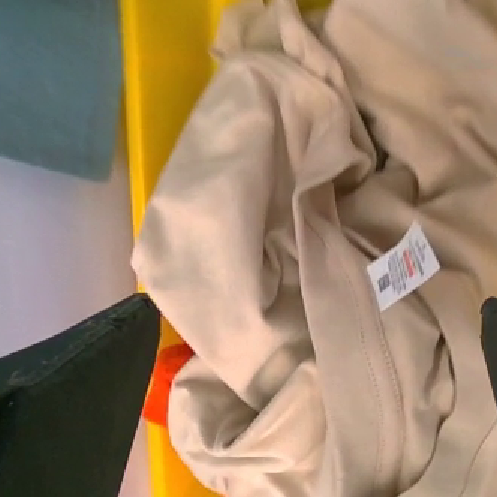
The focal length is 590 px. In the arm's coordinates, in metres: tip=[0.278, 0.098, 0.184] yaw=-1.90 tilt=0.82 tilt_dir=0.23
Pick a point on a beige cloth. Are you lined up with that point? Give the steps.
Beige cloth: pixel (340, 418)
Going straight down, the gripper lands at: (467, 225)
Error right in the image ≈ -0.027 m
Error up in the image ≈ -0.070 m
Image right, in the arm's axes = (cos(yaw), sin(yaw)) = (cos(-1.90), sin(-1.90)) = (-0.323, -0.946)
Image up, in the arm's axes = (-sin(yaw), cos(yaw)) = (0.946, -0.323)
Move = error right * image right + error up * image up = -0.027 * (-0.323, -0.946) + (-0.070) * (0.946, -0.323) = (-0.057, 0.048) m
New position = tip + move = (0.278, 0.098) + (-0.057, 0.048) = (0.221, 0.146) m
Length of the move = sqrt((-0.057)^2 + 0.048^2) = 0.075 m
Lined up (within 0.02 m)? 0.075 >= 0.02, so no
